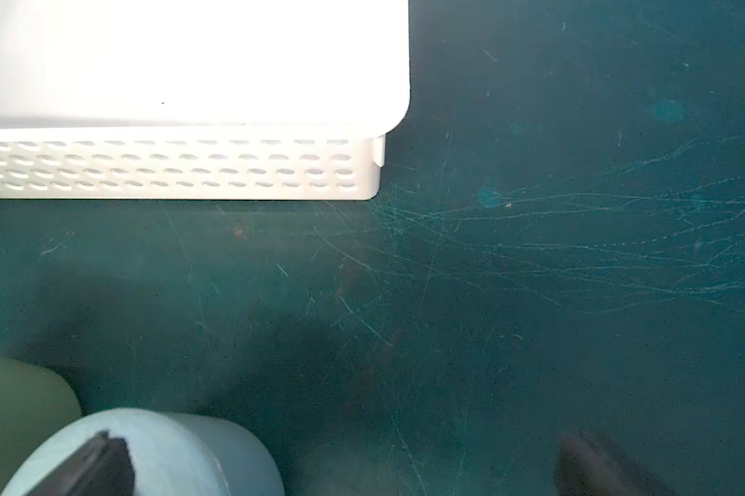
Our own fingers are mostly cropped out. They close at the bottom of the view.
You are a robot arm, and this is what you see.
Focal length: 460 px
To grab the white perforated basket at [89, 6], do I steer left or right?
Answer: left
Is the white perforated basket higher or lower than the gripper's aim point in the wrist camera, and by what distance (meters)?
Answer: 0.059 m up
Along the gripper's pointing direction, how far is the fingertip plane from the white perforated basket (meters)?
Answer: around 0.318 m
